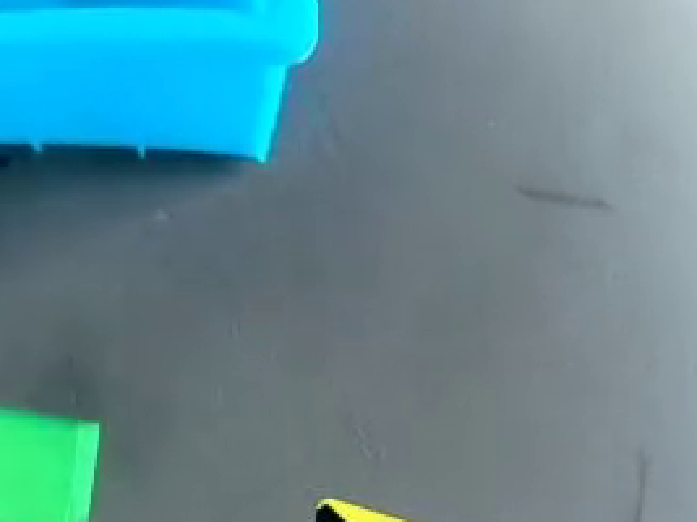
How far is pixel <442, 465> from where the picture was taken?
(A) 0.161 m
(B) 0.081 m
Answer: (A)
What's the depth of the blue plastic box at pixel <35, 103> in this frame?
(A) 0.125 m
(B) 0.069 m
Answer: (A)
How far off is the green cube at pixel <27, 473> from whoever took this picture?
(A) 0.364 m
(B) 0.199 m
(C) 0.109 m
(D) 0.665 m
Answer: (C)
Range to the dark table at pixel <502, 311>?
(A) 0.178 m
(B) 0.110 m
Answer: (A)
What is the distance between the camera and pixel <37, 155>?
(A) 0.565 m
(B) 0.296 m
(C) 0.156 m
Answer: (C)
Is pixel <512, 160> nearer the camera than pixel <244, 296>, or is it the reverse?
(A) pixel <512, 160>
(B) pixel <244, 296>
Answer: (B)
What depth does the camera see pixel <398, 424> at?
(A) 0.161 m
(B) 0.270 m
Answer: (A)
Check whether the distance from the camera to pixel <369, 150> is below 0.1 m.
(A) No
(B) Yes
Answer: (A)
